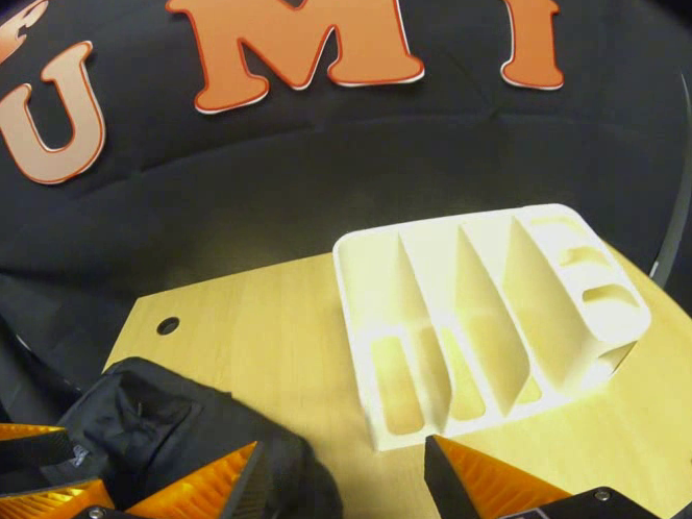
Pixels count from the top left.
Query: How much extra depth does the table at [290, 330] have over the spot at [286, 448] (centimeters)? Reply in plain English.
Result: The gap is 20.5 centimeters.
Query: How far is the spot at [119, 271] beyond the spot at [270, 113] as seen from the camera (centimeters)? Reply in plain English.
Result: By about 13.2 centimeters.
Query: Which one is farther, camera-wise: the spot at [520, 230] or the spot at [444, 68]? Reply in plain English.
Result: The spot at [444, 68], it's more distant.
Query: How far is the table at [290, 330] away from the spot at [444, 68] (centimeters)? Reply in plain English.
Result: roughly 52.6 centimeters
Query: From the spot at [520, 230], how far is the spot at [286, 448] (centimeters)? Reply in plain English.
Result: Straight line: 38.4 centimeters.
